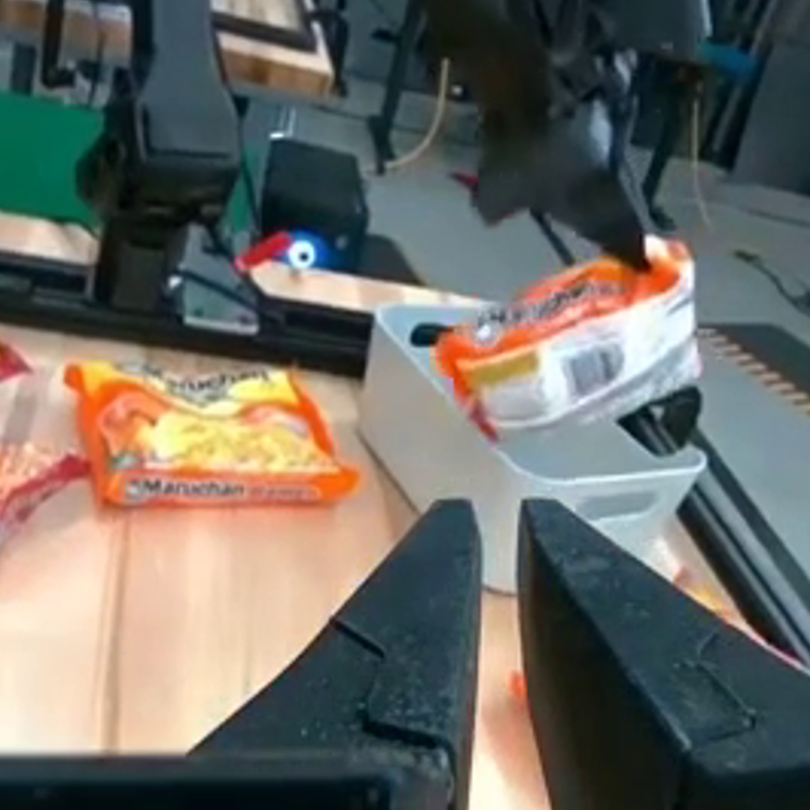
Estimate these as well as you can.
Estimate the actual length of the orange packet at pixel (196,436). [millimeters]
Maybe 136 mm.
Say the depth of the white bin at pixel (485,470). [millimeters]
Roughly 497 mm from the viewpoint.
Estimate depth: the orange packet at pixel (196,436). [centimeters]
It's roughly 52.9 cm from the lens.
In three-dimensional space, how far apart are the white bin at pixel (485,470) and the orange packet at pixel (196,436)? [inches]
That's roughly 6.1 in.
